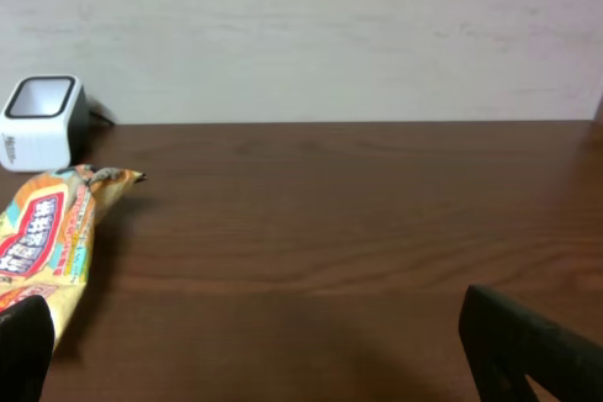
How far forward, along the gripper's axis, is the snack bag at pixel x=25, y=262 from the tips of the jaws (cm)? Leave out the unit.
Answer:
17.6
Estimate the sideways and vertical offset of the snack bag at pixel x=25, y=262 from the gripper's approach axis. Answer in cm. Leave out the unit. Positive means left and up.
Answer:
17.0, -10.9
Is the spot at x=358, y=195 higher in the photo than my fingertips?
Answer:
yes
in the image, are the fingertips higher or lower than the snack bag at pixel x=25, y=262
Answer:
lower
